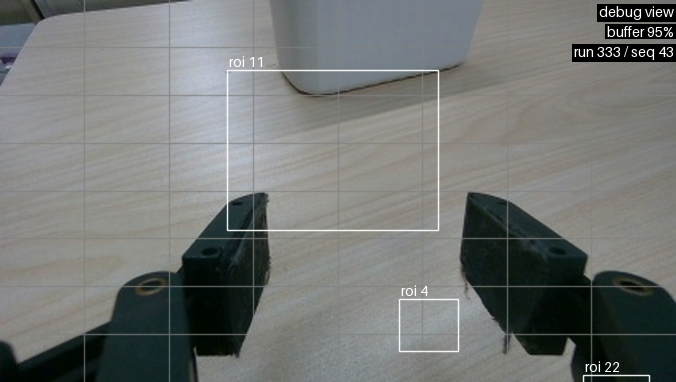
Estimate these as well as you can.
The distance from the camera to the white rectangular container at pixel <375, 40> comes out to 22 cm.
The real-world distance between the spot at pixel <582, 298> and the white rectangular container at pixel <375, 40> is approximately 19 cm.
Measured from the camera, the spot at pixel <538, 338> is 7 cm away.
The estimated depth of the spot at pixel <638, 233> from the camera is 15 cm.
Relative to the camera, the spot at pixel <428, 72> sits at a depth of 26 cm.
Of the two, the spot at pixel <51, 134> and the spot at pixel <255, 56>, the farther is the spot at pixel <255, 56>.
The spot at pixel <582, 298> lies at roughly 7 cm from the camera.
